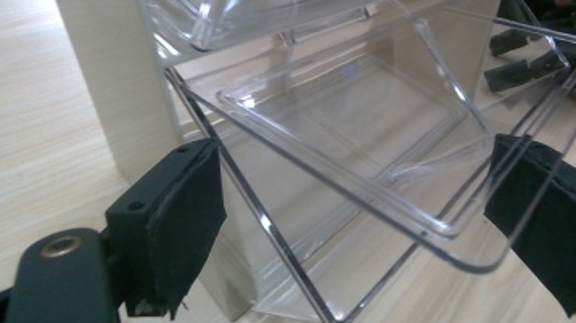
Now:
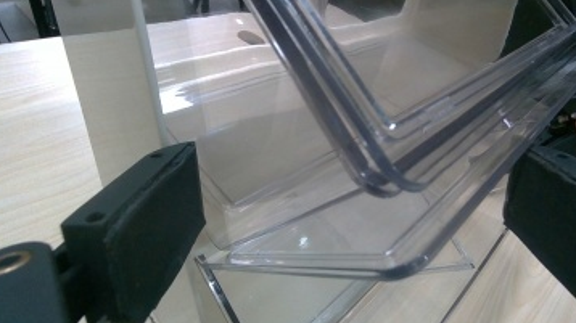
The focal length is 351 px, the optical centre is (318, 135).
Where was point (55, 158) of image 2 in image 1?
[42, 76]
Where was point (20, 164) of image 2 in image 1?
[4, 81]
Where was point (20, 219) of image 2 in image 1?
[5, 129]
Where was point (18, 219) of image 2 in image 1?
[3, 129]
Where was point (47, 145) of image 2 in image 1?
[33, 65]
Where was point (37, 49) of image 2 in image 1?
out of view
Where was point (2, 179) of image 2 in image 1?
out of view
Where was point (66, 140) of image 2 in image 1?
[54, 61]
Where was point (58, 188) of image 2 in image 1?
[45, 102]
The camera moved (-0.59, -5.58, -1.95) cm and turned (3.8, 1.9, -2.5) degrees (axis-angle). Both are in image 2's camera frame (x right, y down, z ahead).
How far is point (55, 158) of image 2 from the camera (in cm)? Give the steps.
In image 1: (42, 76)
Lens distortion: small
With the camera's turn undone = (42, 76) rotated by (-3.8, -1.9, 2.5) degrees = (28, 86)
Disparity in y = 86 − 158 = -72 px
Pixels from centre = 86 − 135 = -49 px
Depth = (focal length × move down − pixels from centre × move ahead) / disparity = (351 × (-5.58) − (-49) × (-1.95)) / (-72) = (-1958.58 − 95.55) / (-72) = -2054.13 / (-72) = 28.5 cm
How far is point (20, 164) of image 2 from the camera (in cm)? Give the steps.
In image 1: (4, 81)
Lens distortion: small
With the camera's turn undone = (4, 81) rotated by (-3.8, -1.9, 2.5) degrees = (-12, 89)
Disparity in y = 89 − 164 = -75 px
Pixels from centre = 89 − 135 = -46 px
Depth = (focal length × move down − pixels from centre × move ahead) / disparity = (351 × (-5.58) − (-46) × (-1.95)) / (-75) = (-1958.58 − 89.7) / (-75) = -2048.28 / (-75) = 27.3 cm
